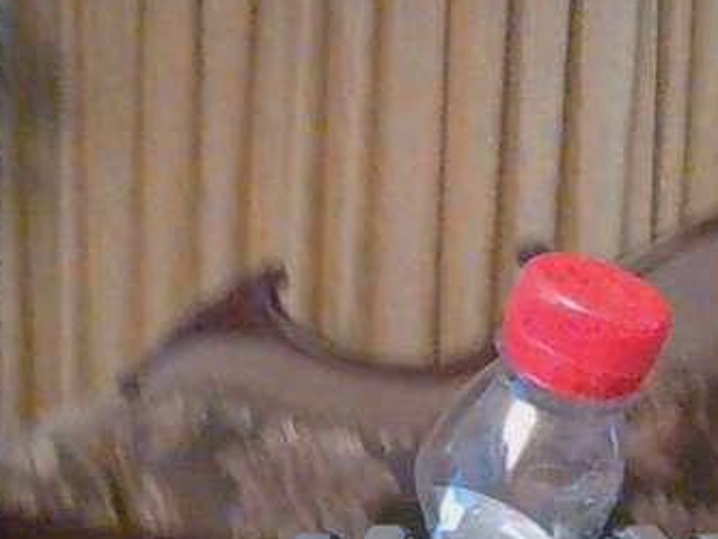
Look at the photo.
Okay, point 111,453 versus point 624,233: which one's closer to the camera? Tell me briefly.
Point 111,453 is closest.

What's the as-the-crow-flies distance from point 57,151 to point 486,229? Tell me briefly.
I'd say 1.3 meters.

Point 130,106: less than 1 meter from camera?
nope

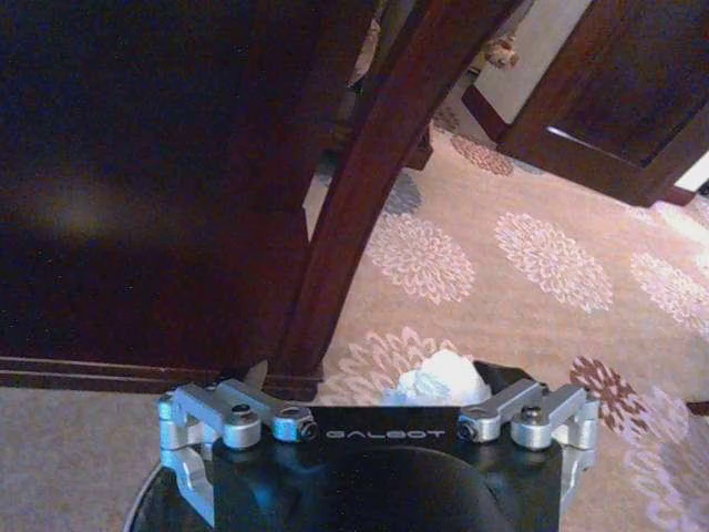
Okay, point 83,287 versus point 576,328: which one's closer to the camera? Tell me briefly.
Point 83,287 is closest.

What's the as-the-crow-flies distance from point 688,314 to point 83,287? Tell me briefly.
I'd say 1.8 meters.

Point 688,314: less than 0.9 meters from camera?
nope

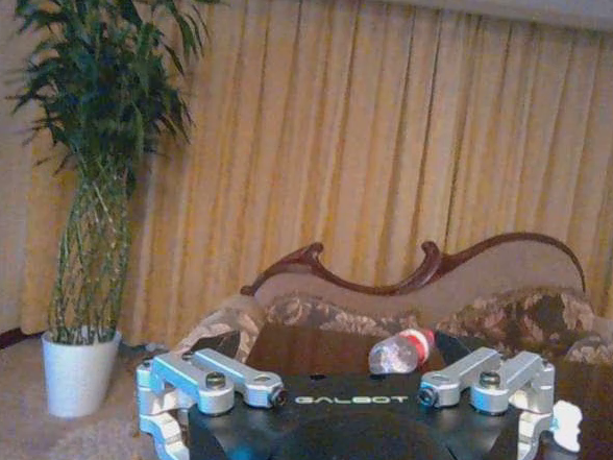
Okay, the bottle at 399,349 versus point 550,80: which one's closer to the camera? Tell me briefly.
The bottle at 399,349 is closest.

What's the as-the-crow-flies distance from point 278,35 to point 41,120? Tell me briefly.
I'd say 1.4 meters.

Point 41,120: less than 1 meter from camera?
nope

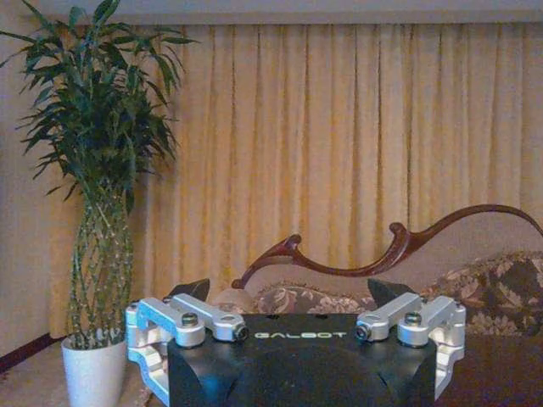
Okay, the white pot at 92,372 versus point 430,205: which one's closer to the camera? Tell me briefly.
The white pot at 92,372 is closest.

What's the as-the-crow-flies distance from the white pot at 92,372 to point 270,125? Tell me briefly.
I'd say 1.8 meters.

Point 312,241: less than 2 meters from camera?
nope

